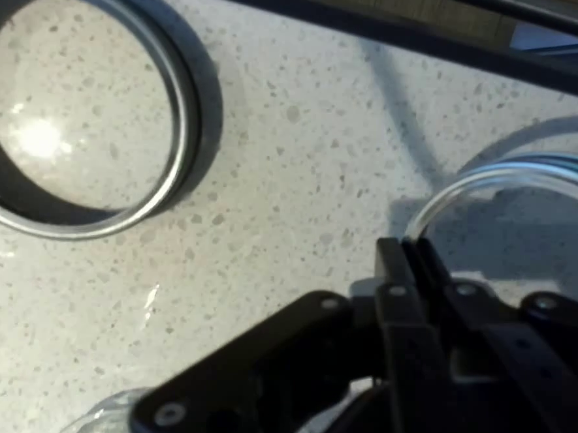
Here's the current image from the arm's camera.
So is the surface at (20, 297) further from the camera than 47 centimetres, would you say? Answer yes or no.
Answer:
No.
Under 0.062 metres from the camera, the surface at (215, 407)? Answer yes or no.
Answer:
No.
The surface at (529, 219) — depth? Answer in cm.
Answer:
About 18.8 centimetres.
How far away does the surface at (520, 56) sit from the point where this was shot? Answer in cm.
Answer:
About 17.7 centimetres.
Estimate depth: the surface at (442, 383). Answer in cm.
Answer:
About 8.4 centimetres.
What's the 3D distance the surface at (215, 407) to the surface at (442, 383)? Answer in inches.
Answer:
About 1.6 inches.
